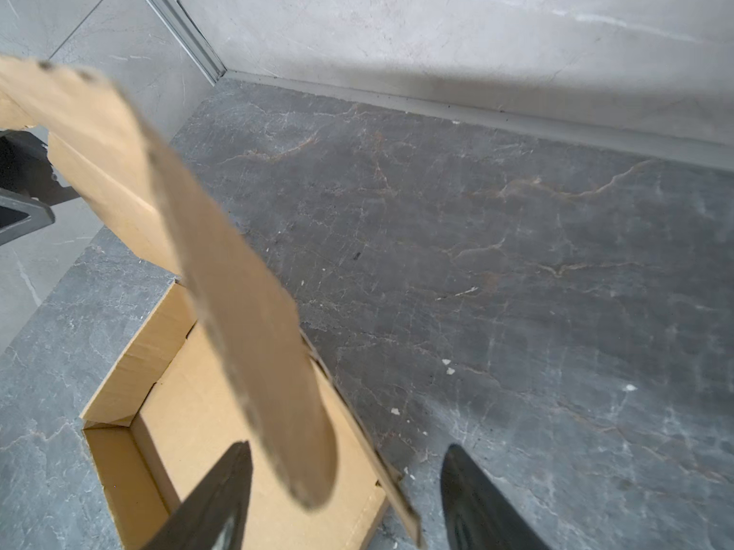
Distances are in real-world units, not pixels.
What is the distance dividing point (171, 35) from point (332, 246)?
591mm

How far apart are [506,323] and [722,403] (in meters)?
0.115

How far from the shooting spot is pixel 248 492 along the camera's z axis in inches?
3.56

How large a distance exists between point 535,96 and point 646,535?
31.9 cm

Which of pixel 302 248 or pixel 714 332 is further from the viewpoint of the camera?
pixel 302 248

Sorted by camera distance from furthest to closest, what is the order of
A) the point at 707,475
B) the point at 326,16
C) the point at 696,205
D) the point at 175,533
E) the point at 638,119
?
the point at 326,16, the point at 638,119, the point at 696,205, the point at 707,475, the point at 175,533

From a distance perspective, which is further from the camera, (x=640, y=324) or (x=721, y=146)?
(x=721, y=146)

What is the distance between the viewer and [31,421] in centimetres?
41.6

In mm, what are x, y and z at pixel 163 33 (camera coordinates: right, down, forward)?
(-389, -432, 587)

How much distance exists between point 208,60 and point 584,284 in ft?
2.463

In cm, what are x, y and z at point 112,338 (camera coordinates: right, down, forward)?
(-35.0, 8.2, 42.0)

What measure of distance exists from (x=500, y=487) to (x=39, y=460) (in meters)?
0.533

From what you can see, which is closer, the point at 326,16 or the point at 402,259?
the point at 402,259

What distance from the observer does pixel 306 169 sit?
0.408 meters

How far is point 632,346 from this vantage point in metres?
0.221

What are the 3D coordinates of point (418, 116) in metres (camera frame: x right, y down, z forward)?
(0.057, -0.169, 0.373)

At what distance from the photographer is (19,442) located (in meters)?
0.407

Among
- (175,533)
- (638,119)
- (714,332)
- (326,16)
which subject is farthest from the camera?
(326,16)

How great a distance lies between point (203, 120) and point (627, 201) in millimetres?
624

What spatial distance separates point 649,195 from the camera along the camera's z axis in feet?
0.832

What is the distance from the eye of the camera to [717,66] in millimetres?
231

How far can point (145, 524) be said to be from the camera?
26.1cm

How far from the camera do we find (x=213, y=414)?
0.311m
